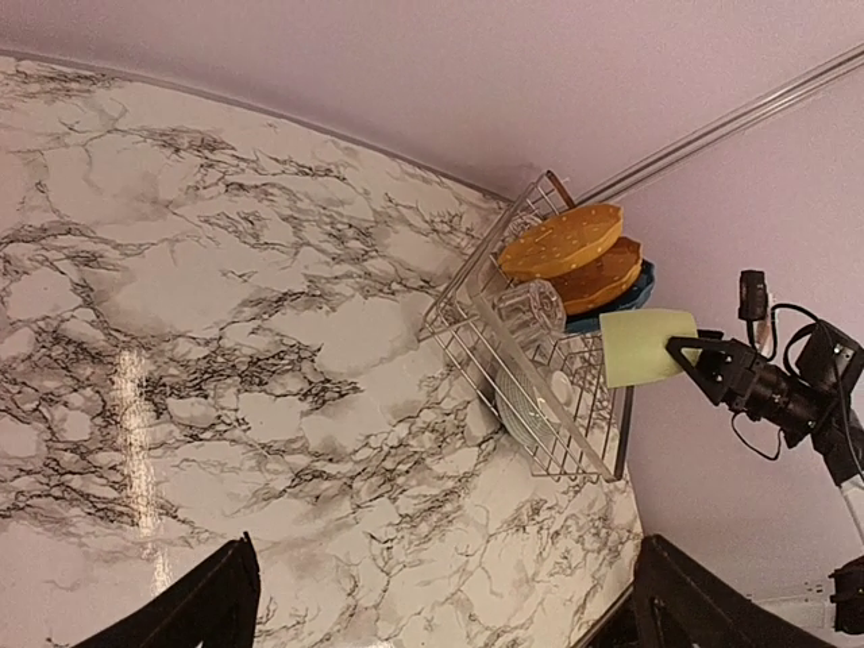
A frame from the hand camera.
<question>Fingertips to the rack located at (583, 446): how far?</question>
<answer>Roughly 0.409 metres.</answer>
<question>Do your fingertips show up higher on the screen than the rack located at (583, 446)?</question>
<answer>No.</answer>
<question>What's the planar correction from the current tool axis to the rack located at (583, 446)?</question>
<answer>Right 0.153 metres and down 0.218 metres.</answer>
